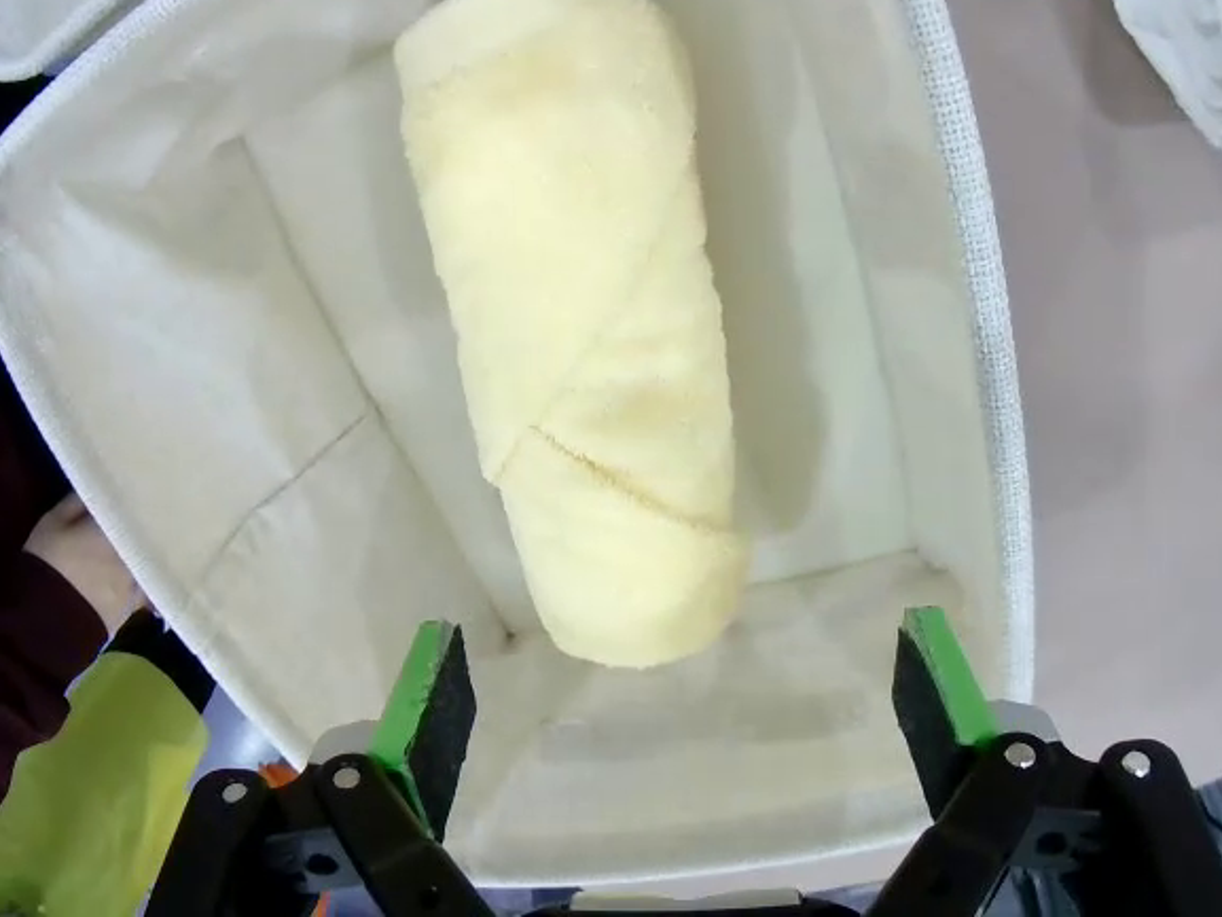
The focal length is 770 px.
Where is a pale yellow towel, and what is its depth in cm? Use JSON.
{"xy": [579, 314], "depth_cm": 21.0}
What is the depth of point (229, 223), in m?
0.222
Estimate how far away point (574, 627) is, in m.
0.259
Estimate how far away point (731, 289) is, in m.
0.268
